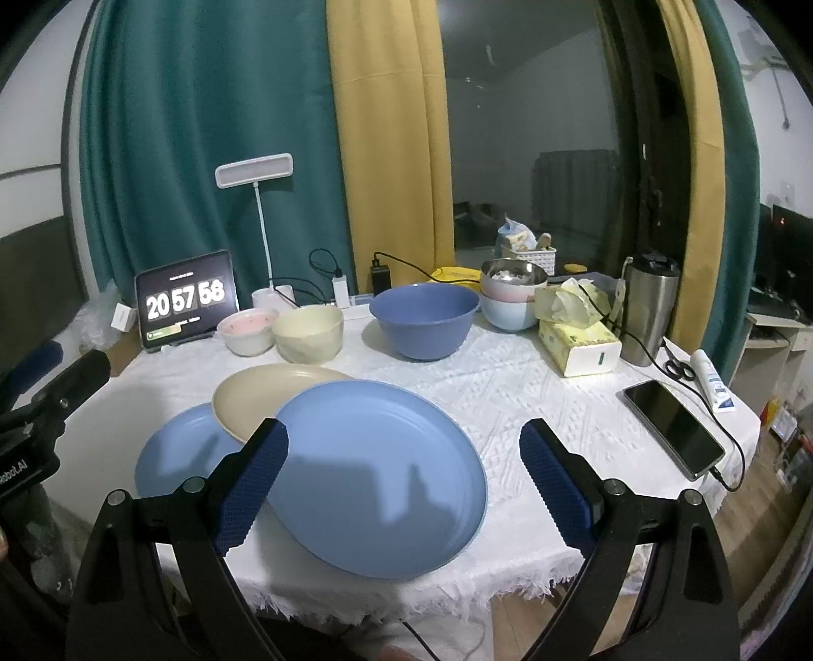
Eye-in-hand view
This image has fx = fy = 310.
**What's the z-distance of the cream plate seen at (252, 395) from the camera?
Options: 0.35 m | 0.16 m**
0.35 m

**So how far away from us is the clock in this picture?
Options: 0.56 m | 0.30 m**
0.56 m

**Hey, how wide's the blue bowl?
Options: 0.13 m | 0.23 m | 0.07 m**
0.13 m

**Work out how far the blue plate seen at (379, 487) is from the camera's viewpoint.
Options: 0.24 m | 0.11 m | 0.16 m | 0.35 m**
0.24 m

**Could you estimate how far the blue bowl is from the camera?
Options: 0.26 m | 0.17 m | 0.11 m | 0.41 m**
0.41 m

